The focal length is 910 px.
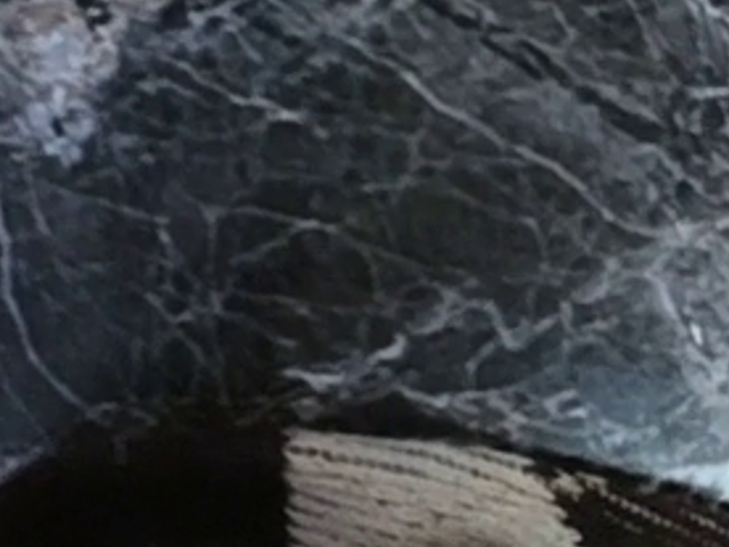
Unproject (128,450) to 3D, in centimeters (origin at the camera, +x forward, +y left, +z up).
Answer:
(10.2, 2.7, -2.1)

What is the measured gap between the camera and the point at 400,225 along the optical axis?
0.10 metres

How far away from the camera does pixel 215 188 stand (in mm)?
101

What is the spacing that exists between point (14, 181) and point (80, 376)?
0.076 feet

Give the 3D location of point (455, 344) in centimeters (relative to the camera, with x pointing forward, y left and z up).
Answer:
(10.4, -1.0, -0.8)

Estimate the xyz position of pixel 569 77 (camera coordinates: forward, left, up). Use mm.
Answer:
(104, -24, 23)

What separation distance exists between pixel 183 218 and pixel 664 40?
0.06 m

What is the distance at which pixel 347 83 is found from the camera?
10.2cm

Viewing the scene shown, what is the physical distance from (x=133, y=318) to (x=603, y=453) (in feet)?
0.19

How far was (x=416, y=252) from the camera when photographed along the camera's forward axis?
10.3 centimetres

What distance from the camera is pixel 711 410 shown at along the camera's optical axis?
4.22 inches

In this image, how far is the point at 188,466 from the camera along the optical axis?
0.10 metres

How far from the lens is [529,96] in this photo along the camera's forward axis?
0.10m

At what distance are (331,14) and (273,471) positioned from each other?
5.1 cm

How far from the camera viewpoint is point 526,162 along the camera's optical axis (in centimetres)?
10.4

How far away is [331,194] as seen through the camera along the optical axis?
0.10m

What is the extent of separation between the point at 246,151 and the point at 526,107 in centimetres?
3.3

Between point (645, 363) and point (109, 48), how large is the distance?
7.3 centimetres
